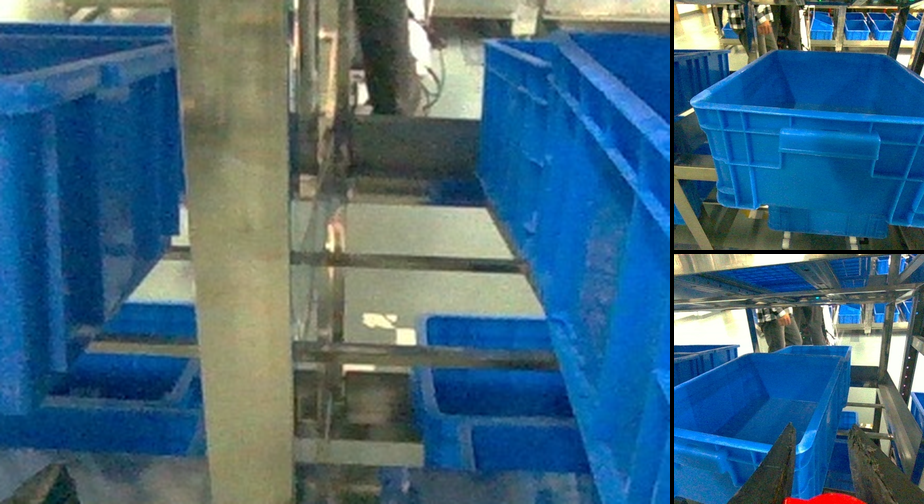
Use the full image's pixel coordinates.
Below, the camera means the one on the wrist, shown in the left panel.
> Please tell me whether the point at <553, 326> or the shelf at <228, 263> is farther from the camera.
point at <553, 326>
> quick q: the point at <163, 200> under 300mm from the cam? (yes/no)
no
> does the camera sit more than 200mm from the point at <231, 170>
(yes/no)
yes
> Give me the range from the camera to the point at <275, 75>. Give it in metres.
0.303
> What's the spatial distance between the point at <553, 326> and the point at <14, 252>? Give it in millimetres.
311
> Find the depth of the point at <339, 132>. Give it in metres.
1.073
